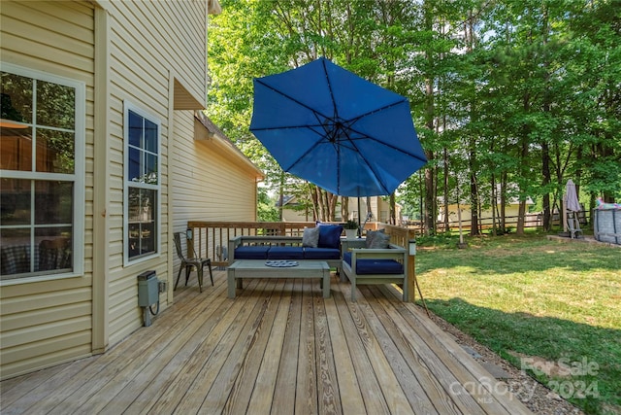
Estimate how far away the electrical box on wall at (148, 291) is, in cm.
336.8
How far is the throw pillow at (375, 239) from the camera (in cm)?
506.1
